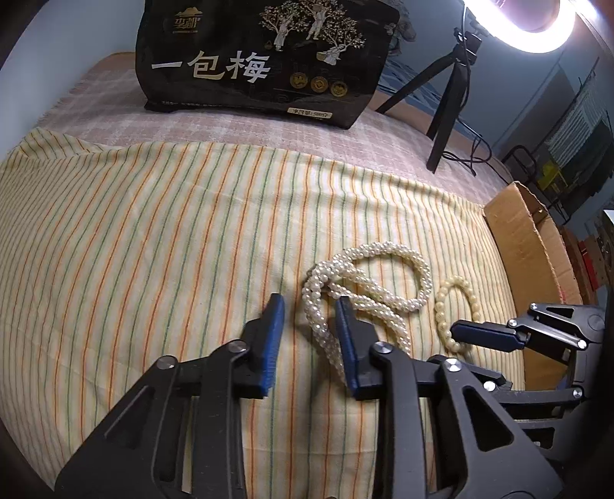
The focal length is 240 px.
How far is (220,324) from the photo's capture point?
0.342 feet

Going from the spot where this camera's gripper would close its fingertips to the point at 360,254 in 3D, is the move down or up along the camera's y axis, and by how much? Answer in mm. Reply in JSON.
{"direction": "up", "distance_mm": 27}

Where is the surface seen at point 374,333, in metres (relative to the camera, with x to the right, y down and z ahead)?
(0.028, 0.038, 0.091)

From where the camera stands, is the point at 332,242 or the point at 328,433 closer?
the point at 328,433

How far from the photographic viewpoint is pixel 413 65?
1118mm

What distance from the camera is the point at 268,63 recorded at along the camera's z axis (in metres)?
0.167

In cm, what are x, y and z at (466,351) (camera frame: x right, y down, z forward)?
(12.1, 8.3, 13.5)

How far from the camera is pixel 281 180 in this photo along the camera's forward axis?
0.529 ft

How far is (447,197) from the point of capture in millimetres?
213

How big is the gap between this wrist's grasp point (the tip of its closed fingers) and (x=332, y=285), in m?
0.018

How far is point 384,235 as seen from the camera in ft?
0.543

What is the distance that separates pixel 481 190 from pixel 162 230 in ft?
1.330

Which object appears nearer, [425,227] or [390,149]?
[425,227]

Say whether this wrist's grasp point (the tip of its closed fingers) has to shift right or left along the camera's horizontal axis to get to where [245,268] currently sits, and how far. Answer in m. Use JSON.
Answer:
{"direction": "left", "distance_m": 0.033}

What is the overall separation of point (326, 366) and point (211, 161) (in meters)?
0.150

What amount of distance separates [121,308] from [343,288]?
0.122 meters

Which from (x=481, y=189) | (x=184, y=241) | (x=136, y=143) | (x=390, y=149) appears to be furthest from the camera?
(x=481, y=189)

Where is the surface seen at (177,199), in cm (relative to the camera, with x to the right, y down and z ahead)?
(-8.0, -2.7, 12.9)

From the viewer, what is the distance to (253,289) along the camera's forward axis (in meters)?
0.119

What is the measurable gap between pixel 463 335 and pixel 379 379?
11.1 cm

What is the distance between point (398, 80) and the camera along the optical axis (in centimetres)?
60.9

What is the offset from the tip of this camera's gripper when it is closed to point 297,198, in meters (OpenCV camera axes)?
(-0.007, -0.064, 0.027)

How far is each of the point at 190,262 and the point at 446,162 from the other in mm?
344

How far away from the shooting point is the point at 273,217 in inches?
5.69

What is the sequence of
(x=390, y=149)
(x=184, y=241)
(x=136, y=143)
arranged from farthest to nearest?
(x=390, y=149)
(x=136, y=143)
(x=184, y=241)

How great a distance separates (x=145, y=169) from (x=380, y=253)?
0.174 meters

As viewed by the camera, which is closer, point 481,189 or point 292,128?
point 292,128
